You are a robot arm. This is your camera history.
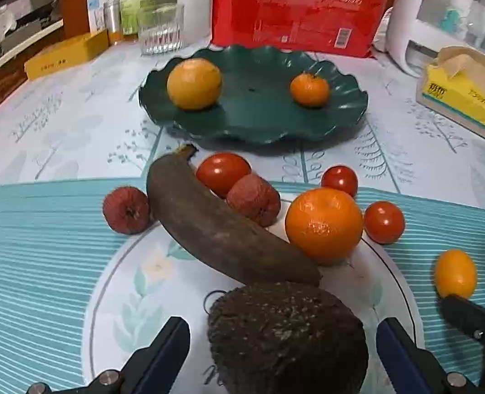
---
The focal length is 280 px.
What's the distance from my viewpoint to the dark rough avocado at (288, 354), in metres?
0.075

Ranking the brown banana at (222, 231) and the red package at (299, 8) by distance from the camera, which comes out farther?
red package

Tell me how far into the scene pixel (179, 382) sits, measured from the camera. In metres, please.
0.116

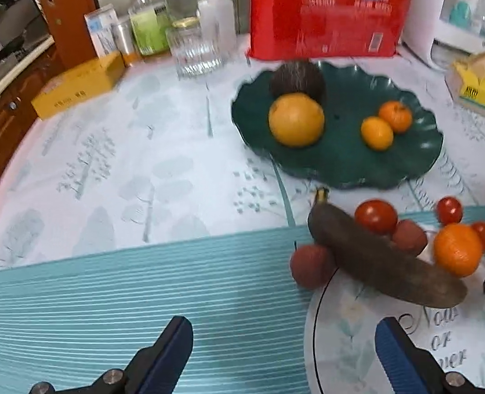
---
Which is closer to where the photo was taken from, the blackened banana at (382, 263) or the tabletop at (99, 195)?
blackened banana

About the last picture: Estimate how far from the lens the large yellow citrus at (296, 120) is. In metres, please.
0.247

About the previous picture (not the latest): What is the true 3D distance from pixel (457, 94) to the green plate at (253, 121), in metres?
0.296

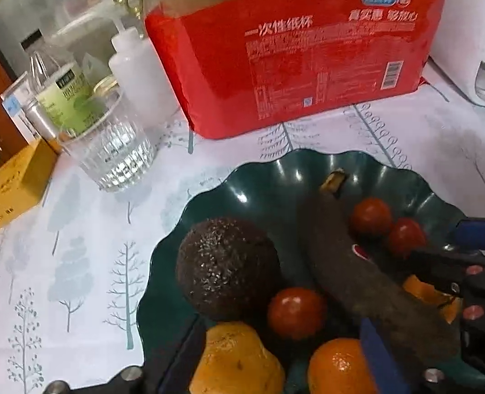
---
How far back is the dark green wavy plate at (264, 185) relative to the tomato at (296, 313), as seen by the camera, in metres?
0.081

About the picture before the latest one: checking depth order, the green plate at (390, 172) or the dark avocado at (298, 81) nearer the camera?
green plate

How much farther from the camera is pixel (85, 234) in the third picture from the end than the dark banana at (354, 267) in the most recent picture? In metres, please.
0.046

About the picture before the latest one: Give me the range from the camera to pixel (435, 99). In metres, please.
0.347

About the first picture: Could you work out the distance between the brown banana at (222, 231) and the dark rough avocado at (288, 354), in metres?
0.077

